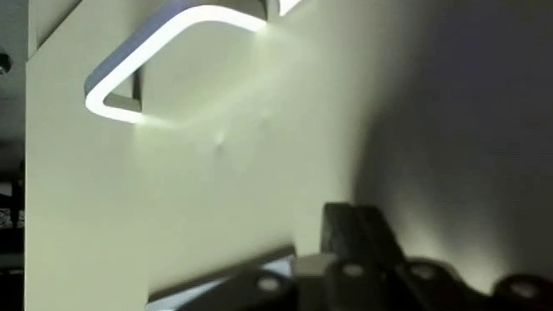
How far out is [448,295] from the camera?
0.391ft

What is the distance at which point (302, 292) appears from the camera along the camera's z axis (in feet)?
0.416

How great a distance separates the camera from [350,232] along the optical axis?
148 millimetres

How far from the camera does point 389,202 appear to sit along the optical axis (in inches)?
6.93

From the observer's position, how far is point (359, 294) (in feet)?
0.388

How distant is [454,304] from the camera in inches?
4.51

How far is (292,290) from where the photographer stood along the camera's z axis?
0.123 m
